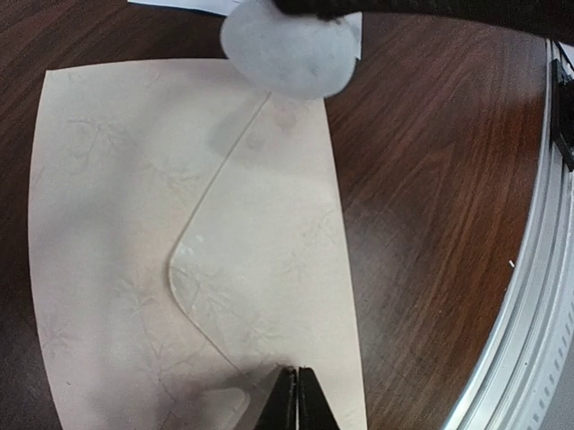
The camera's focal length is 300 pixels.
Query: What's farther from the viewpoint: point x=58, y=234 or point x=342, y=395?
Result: Point x=342, y=395 is further away.
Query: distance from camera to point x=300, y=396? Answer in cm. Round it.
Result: Looks like 8 cm.
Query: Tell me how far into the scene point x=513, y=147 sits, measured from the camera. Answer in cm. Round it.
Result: The depth is 17 cm.
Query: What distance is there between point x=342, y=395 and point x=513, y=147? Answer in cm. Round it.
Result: Close to 20 cm.
